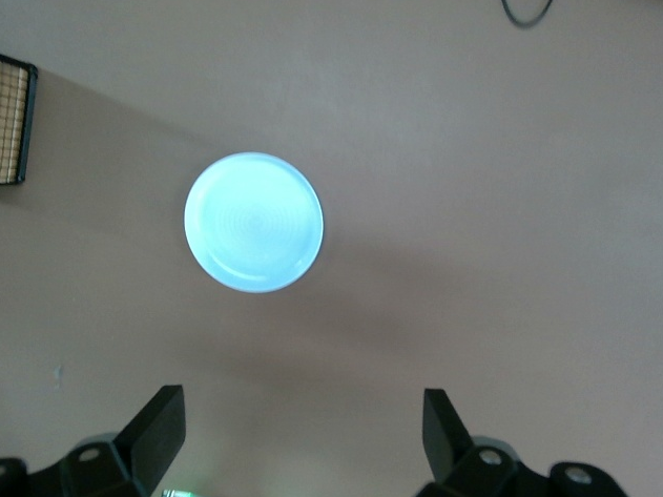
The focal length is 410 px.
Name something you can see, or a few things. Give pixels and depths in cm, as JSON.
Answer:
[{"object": "plate", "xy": [253, 223], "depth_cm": 55.7}]

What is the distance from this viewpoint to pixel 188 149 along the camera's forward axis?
0.543 m

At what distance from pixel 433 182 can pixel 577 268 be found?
0.772 feet

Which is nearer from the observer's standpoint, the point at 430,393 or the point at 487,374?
the point at 430,393

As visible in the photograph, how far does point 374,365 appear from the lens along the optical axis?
596 millimetres

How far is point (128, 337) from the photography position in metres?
0.602

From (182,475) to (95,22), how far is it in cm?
66.9

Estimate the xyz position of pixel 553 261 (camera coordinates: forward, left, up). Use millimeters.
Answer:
(554, -305, -17)

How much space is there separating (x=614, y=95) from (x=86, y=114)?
2.241ft

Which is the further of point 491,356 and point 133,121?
point 491,356

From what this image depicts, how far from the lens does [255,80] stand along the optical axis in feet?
1.711

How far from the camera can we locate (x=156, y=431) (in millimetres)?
125

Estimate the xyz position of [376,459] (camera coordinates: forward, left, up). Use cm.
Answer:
(62.9, -7.0, -33.0)

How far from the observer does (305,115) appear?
1.732ft

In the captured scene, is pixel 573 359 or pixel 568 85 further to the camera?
pixel 573 359

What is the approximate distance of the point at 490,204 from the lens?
542 millimetres

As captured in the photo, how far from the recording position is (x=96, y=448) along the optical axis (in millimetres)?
107

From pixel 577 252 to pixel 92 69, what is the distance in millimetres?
689
